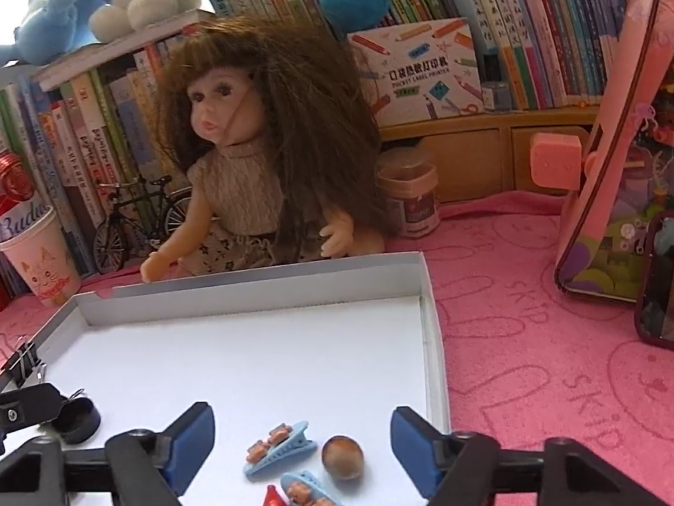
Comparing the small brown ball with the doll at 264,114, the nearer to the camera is the small brown ball.
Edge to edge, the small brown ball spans 0.7 in.
